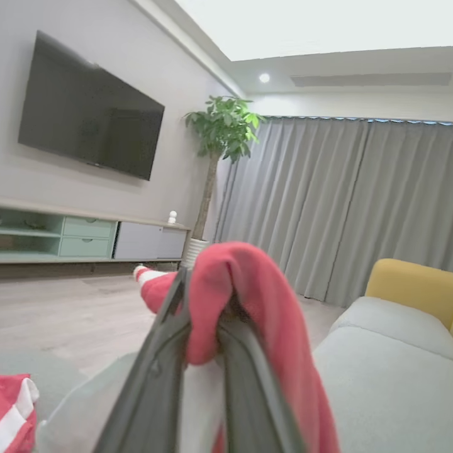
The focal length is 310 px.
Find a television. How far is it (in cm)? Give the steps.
Pixel: (91, 120)
Endpoints: (78, 159), (103, 69)
Apparent span = √((103 - 78)² + (159 - 69)²) = 93 px
Actual span ≈ 69.3 cm
Distance = focal length × actual span / apparent span = 310 × 69.3 / 93 = 231.0 cm
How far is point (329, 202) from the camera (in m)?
3.445
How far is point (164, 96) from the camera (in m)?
2.946
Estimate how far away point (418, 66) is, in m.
2.594
